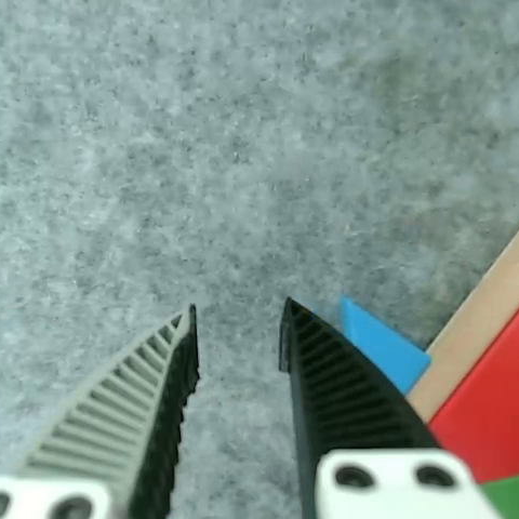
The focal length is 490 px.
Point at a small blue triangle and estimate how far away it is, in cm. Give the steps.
Pixel: (403, 362)
Endpoints: (341, 317), (419, 377)
Size in the image = √((419 − 341)² + (377 − 317)²) = 98 px
True size ≈ 2.9 cm
Depth = focal length × true size / size in the image = 490 × 2.9 / 98 = 14.5 cm
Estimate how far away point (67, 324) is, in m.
0.140
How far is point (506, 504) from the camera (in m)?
0.154
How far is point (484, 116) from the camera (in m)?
0.142
